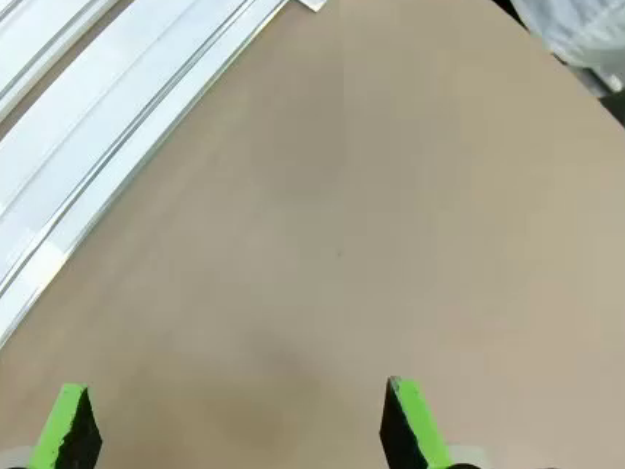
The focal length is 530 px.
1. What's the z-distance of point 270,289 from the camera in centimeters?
roughly 25.6 cm
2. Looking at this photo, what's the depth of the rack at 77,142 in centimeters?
roughly 23.4 cm
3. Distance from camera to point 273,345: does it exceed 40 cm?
no
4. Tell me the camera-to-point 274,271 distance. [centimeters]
roughly 25.8 cm
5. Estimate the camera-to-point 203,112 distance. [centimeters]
roughly 26.2 cm
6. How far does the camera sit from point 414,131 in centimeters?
roughly 29.5 cm
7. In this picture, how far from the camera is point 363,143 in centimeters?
roughly 28.4 cm
